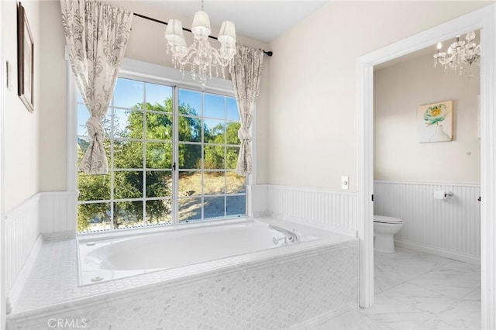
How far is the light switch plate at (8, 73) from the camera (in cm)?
118.3
